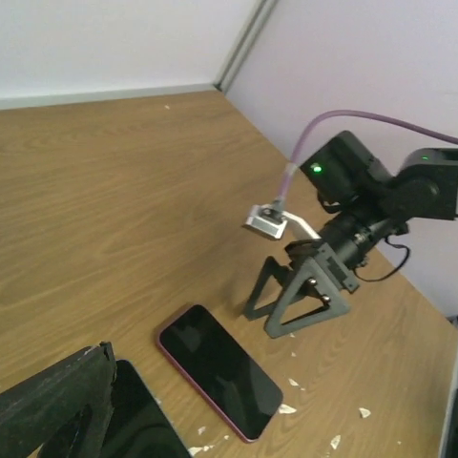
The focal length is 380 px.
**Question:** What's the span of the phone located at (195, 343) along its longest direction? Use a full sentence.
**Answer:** The actual length of the phone located at (195, 343) is close to 143 mm.

